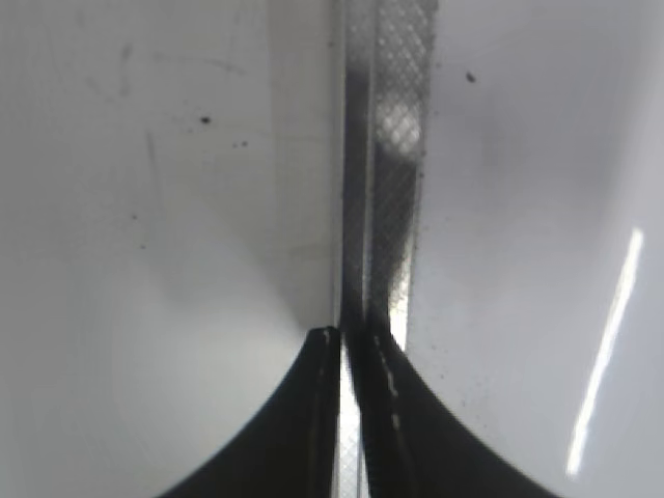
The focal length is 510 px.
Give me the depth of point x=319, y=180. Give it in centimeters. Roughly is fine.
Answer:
11cm.
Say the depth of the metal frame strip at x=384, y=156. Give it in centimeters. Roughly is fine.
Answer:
11cm.
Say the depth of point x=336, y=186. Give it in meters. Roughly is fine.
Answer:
0.11m.
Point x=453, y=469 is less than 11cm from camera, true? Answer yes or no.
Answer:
Yes.
